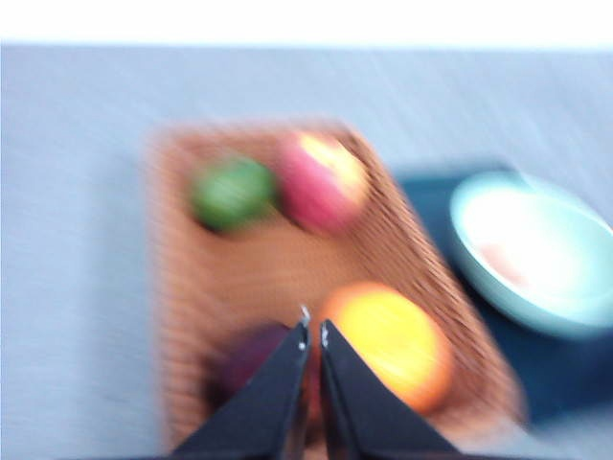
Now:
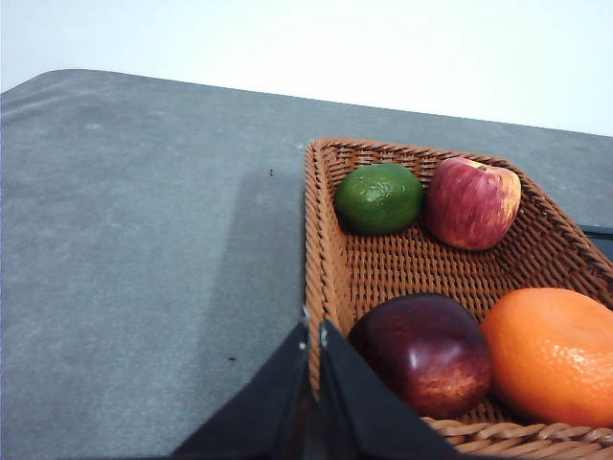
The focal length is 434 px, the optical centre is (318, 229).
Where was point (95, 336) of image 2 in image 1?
out of view
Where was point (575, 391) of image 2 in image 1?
hidden
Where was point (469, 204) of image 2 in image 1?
[320, 197]
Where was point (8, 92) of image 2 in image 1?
out of view
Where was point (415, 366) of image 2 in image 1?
hidden
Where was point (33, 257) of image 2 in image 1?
out of view
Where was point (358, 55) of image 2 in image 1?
out of view
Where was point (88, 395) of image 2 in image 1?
out of view
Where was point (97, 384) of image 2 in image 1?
out of view
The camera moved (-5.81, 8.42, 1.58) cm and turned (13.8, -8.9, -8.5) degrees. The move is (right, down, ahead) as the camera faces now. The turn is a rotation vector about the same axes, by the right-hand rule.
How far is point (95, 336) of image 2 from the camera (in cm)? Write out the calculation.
Match in image 1: out of view, so can't triangulate
Depth ≈ 25.6 cm
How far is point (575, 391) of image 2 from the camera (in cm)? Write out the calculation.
Match in image 1: hidden, so can't triangulate
Depth ≈ 19.7 cm
